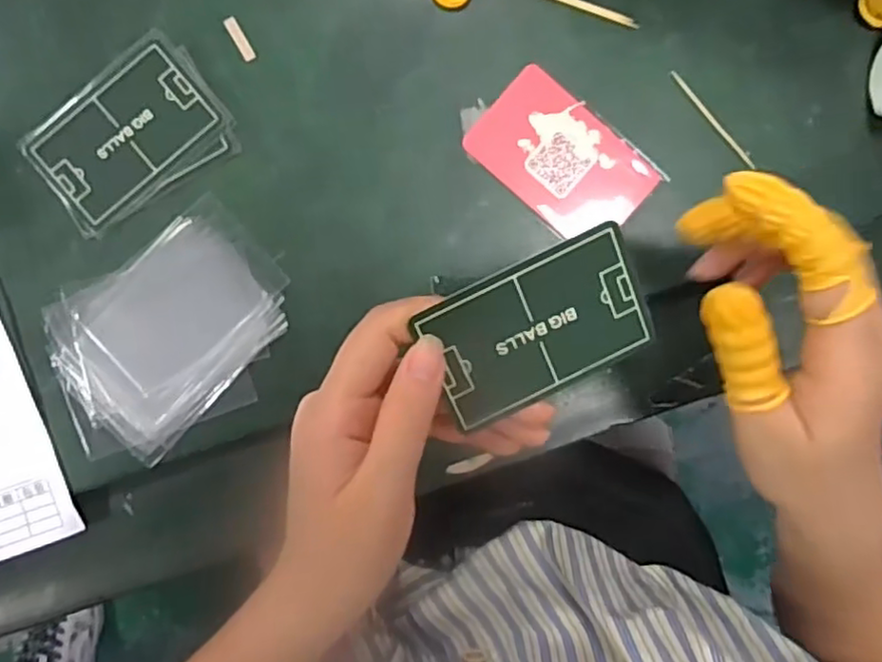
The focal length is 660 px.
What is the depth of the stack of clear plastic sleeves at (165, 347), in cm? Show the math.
Edges: (73, 424), (286, 276)
Actual size ≈ 12.5 cm
Size in pixels = √((286 - 73)² + (424 - 276)²) = 259 px
Distance from the camera = focal length · actual size / size in pixels = 660 · 12.5 / 259 = 31.9 cm
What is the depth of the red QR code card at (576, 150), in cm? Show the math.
Edges: (495, 99), (629, 217)
Actual size ≈ 8.7 cm
Size in pixels = √((629 - 495)² + (217 - 99)²) = 179 px
Distance from the camera = focal length · actual size / size in pixels = 660 · 8.7 / 179 = 32.1 cm
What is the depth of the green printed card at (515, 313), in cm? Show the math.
Edges: (443, 385), (638, 288)
Actual size ≈ 8.1 cm
Size in pixels = √((638 - 443)² + (385 - 288)²) = 218 px
Distance from the camera = focal length · actual size / size in pixels = 660 · 8.1 / 218 = 24.5 cm
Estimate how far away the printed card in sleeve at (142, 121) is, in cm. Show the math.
Edges: (55, 196), (206, 83)
Actual size ≈ 9.1 cm
Size in pixels = √((206 - 55)² + (196 - 83)²) = 189 px
Distance from the camera = focal length · actual size / size in pixels = 660 · 9.1 / 189 = 31.8 cm
